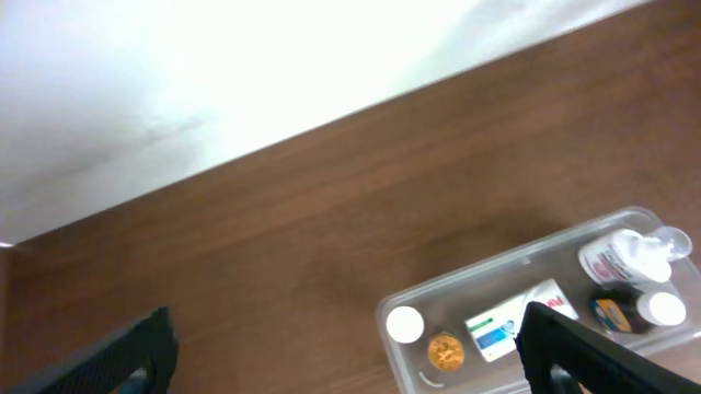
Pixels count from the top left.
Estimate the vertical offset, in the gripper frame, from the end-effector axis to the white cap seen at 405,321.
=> The up/down move of the end effector in its own frame that lines it up with the white cap seen at 405,321 is 20.1 centimetres down.
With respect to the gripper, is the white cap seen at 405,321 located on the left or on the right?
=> Confirmed: right.
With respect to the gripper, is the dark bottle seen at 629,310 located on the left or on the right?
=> Confirmed: right.
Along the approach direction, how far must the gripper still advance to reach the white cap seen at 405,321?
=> 20.0 centimetres in the pointing direction.
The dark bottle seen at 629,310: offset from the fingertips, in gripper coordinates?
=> You'd move 29.2 centimetres to the right, 19.7 centimetres down and 21.0 centimetres forward.
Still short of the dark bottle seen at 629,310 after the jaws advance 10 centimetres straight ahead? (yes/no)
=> Yes.
